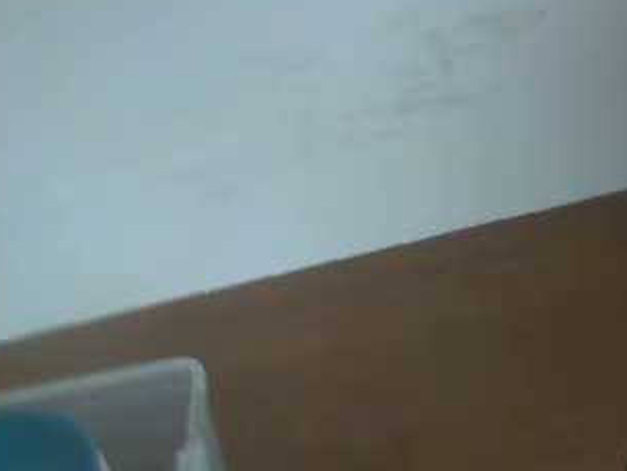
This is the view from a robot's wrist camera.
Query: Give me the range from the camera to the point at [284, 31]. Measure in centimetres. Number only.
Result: 58.0
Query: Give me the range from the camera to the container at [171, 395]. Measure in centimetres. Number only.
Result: 37.4
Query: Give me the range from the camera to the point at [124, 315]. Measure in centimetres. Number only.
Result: 65.6
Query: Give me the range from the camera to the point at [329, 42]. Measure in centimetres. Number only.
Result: 58.4
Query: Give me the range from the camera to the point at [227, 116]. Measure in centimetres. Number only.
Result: 60.8
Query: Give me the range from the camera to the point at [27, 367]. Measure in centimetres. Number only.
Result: 60.8
